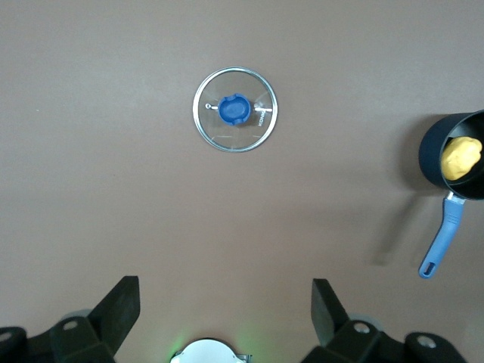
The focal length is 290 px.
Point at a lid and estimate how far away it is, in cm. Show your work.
Position in the image: (235, 110)
Edges: (193, 109), (277, 109)
Size in pixels = 277 - 193 = 84 px
Real size ~ 17.5 cm
Distance = focal length * real size / size in pixels = 290 * 17.5 / 84 = 60.4 cm
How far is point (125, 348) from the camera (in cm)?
73.6
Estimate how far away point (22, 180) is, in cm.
65.1
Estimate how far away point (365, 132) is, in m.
0.614
